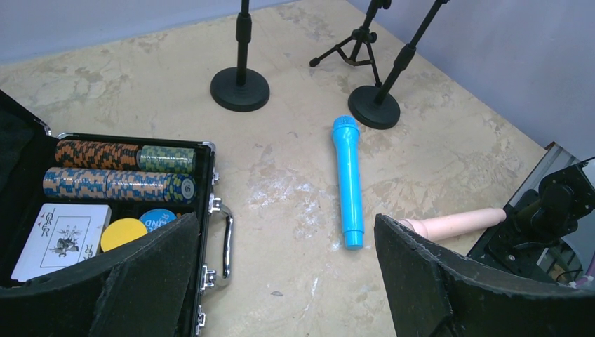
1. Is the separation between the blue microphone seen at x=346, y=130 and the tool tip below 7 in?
No
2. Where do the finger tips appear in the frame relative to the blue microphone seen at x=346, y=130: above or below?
Below
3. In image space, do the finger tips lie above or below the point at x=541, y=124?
Below
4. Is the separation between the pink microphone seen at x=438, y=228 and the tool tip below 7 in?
No
